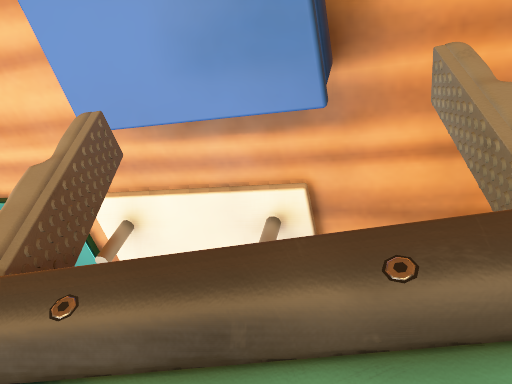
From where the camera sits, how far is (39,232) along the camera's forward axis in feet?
0.363

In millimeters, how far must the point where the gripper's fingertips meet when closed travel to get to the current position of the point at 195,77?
59

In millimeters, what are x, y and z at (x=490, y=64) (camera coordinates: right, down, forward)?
(108, -59, 201)

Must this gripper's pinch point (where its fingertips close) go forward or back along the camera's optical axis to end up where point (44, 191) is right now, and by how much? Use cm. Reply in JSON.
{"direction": "back", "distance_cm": 3.1}

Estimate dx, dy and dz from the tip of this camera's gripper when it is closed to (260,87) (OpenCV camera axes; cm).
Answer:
(0.0, -1.6, 4.1)

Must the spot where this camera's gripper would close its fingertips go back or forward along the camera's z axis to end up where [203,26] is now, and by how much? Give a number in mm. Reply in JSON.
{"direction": "forward", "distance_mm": 31}

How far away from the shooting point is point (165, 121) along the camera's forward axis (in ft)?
0.701

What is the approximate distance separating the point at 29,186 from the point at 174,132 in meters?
0.149

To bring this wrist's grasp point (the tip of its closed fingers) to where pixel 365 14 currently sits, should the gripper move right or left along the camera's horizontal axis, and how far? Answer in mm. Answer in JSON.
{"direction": "right", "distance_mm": 48}

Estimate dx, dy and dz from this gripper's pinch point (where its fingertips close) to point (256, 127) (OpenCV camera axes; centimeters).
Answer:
(-0.2, -0.7, 10.0)

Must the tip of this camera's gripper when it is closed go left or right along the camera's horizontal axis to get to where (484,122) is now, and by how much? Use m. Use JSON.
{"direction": "right", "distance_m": 0.051}

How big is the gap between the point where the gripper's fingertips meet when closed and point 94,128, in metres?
0.057

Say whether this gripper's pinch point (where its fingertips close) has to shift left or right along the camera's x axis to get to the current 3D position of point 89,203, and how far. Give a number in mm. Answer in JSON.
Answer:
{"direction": "left", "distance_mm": 54}

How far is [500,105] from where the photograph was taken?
4.04 inches

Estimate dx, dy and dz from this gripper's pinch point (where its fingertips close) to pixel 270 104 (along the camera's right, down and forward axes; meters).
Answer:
(0.004, -0.009, 0.045)

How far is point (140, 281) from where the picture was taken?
0.068 meters

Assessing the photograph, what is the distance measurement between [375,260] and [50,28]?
19.5 centimetres

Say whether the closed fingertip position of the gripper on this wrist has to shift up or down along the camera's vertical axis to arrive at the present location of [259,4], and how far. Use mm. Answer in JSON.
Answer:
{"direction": "up", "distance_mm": 44}

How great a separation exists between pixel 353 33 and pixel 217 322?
7.16 inches

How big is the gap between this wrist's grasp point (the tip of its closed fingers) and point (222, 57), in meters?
0.049
